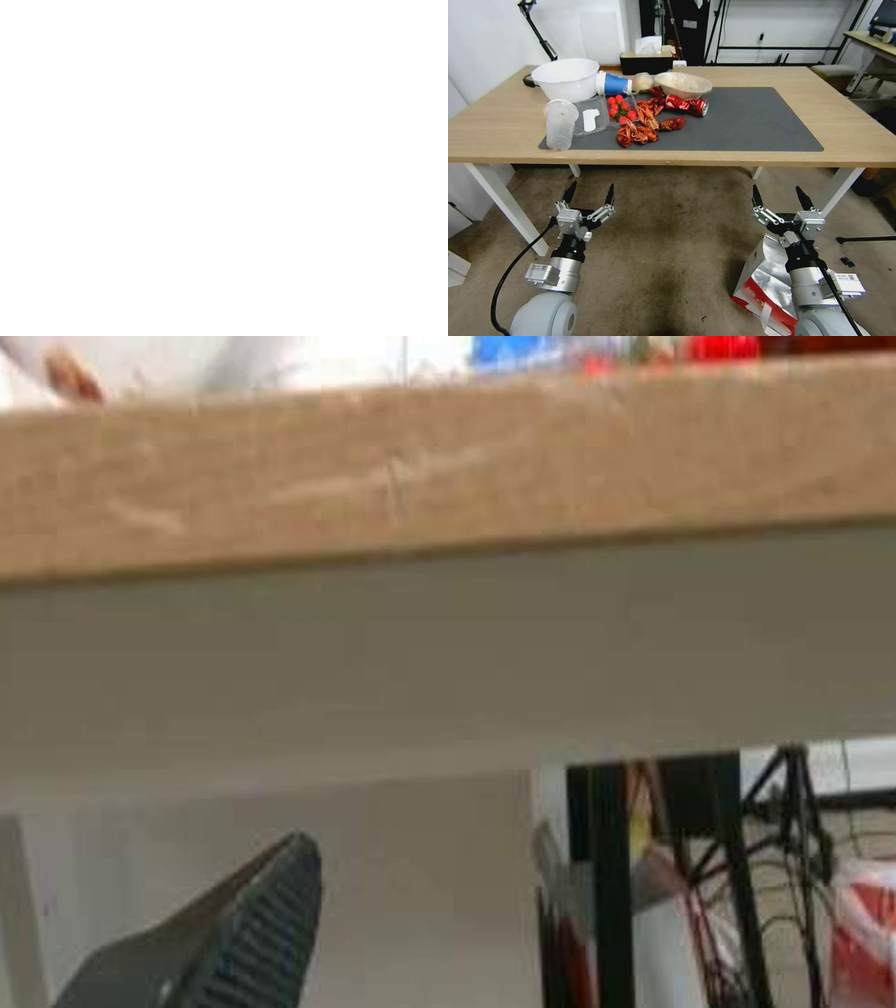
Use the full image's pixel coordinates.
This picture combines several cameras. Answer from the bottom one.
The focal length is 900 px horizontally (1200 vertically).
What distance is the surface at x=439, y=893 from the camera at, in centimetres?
Depth: 84.4 cm.
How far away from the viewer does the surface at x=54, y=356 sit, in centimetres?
Roughly 18.1 cm.
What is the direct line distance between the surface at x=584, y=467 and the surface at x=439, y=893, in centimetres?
About 71.8 cm apart.
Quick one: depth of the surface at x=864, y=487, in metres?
About 0.145 m.
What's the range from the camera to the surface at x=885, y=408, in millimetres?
Looks like 144 mm.
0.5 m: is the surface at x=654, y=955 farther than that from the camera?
yep
